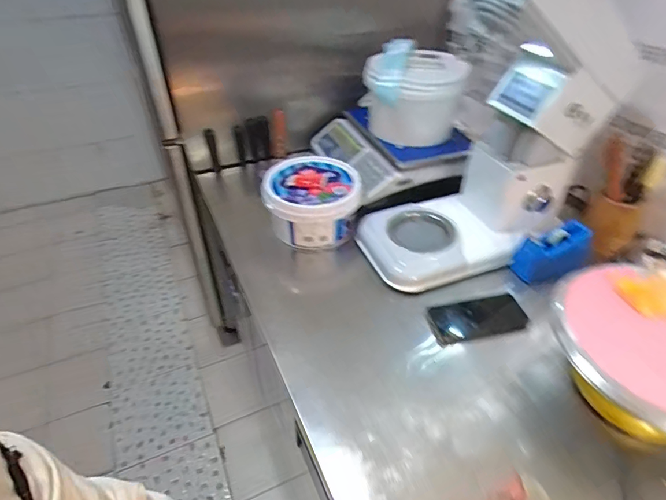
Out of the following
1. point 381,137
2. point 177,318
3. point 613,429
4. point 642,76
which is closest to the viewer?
point 613,429

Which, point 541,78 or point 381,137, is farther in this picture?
point 381,137

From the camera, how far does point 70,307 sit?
1.728 meters

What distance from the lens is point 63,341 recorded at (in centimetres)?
167.4

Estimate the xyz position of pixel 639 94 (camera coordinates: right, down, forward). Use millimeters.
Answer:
(558, -284, 778)

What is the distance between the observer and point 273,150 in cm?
121.7

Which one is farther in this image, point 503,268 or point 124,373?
point 124,373

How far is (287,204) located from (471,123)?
0.646m

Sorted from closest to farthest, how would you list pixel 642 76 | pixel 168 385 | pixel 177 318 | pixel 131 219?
1. pixel 642 76
2. pixel 168 385
3. pixel 177 318
4. pixel 131 219

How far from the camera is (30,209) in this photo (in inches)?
80.66

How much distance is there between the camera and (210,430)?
4.609 ft

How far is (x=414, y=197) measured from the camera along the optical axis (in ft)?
3.264

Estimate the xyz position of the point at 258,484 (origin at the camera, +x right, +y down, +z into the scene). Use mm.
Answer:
(-223, 703, 1285)

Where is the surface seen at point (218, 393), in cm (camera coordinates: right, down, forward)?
(-39.9, 50.0, 149.4)

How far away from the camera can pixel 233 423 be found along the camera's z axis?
1.422 m

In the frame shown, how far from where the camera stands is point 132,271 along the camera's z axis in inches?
75.26

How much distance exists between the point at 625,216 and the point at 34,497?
0.955 m

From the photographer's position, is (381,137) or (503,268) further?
(381,137)

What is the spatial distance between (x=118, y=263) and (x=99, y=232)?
0.278m

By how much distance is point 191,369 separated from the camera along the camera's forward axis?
1.565 m

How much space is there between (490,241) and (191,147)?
76.3 centimetres

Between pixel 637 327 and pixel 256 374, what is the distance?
3.903 ft

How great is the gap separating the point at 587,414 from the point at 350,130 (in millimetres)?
805
